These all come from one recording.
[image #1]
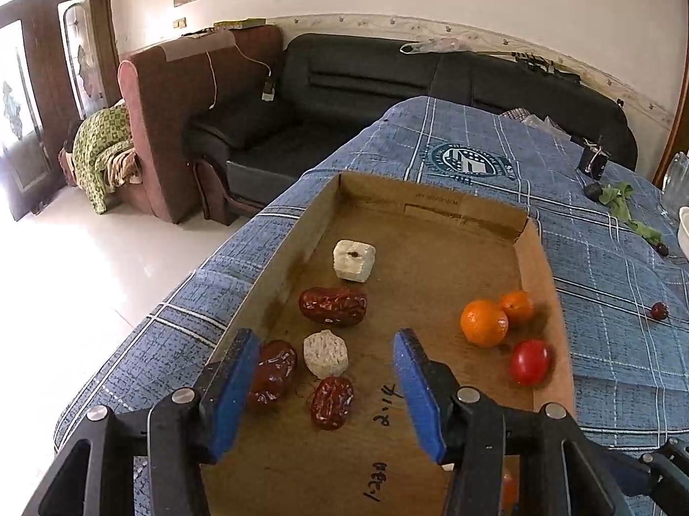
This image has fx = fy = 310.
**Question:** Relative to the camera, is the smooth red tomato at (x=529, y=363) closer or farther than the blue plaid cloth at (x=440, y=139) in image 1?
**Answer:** closer

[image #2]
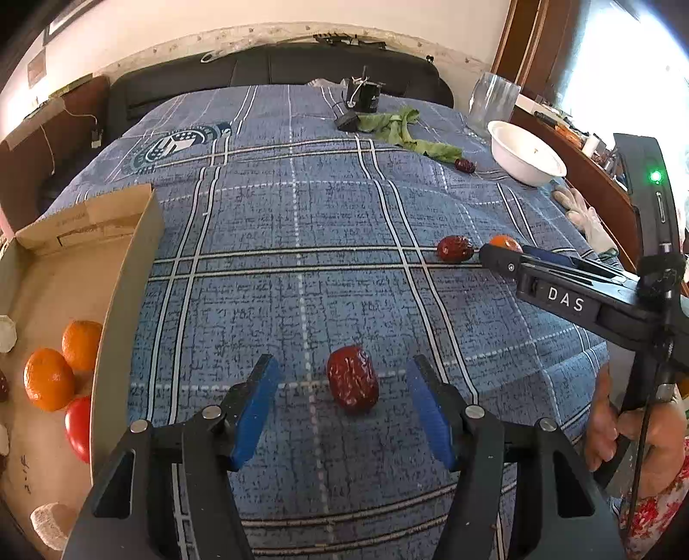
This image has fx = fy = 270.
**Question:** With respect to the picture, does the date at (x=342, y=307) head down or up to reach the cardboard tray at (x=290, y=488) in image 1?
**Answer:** down

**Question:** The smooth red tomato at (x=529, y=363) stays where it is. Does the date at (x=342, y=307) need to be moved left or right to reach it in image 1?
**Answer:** right

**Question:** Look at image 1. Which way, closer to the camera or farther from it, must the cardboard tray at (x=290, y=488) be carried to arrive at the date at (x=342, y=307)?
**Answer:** farther

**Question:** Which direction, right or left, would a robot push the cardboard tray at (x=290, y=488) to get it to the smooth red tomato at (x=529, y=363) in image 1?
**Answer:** right

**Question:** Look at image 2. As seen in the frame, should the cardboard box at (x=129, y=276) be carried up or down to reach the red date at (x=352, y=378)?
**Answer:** down

